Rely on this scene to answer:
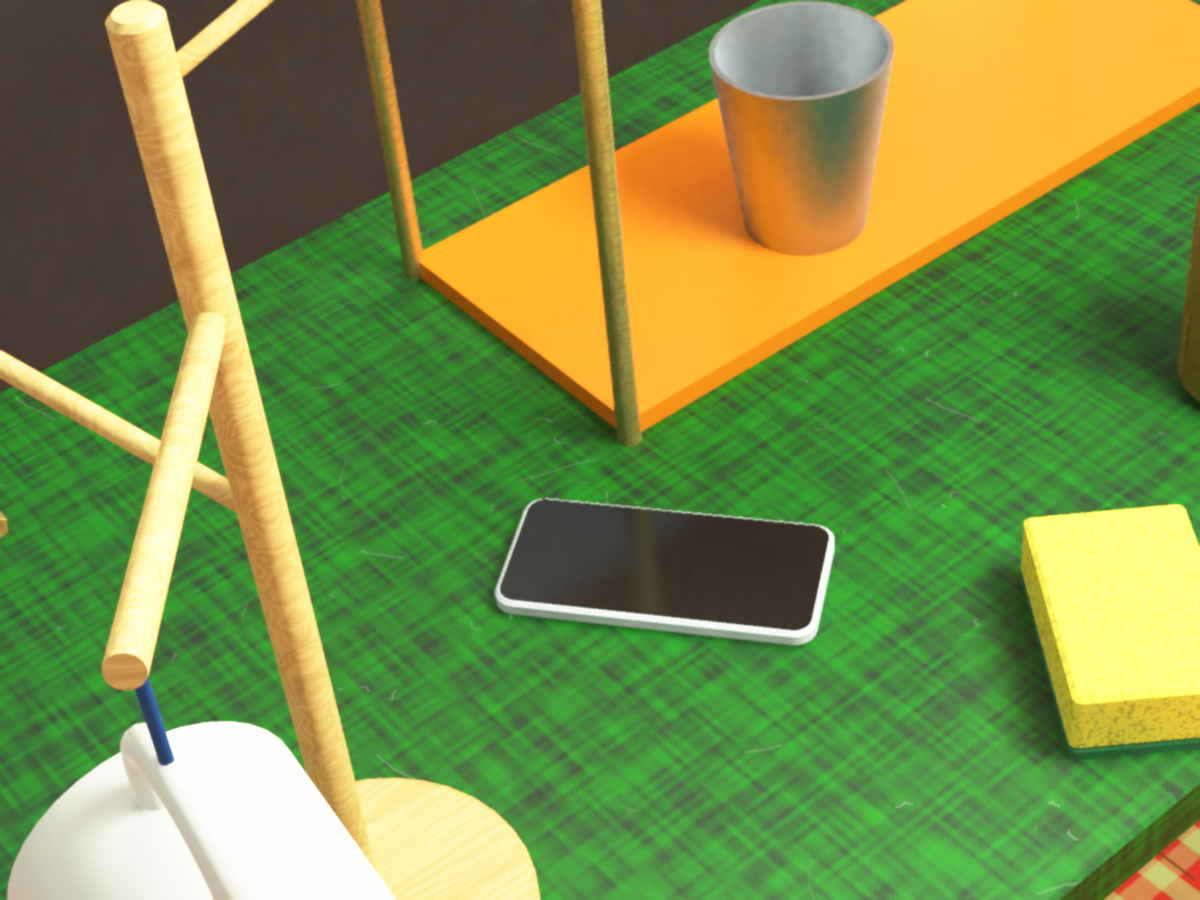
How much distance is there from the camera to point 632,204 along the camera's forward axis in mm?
1145

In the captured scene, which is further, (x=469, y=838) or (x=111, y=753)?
(x=111, y=753)

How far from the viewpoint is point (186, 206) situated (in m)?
0.591

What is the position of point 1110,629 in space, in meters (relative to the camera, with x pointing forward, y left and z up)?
(0.860, -0.203, -0.071)

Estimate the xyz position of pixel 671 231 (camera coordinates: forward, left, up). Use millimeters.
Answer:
(1124, -37, 113)

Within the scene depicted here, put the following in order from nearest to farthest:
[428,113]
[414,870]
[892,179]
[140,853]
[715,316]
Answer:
[140,853], [414,870], [715,316], [892,179], [428,113]

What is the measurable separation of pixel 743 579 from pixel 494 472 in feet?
0.469

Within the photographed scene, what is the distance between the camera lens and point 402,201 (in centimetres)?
109.7

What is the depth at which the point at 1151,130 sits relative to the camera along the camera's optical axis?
117.5 centimetres

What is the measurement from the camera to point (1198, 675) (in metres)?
0.838

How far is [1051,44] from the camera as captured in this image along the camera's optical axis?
122.7 centimetres

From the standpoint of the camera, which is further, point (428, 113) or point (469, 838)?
point (428, 113)

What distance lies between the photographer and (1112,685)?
838mm

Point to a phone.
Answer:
(668, 571)

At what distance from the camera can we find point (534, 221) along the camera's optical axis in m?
1.141

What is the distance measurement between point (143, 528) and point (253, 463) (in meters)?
0.143

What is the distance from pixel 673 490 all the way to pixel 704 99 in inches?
12.84

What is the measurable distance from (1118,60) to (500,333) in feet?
1.297
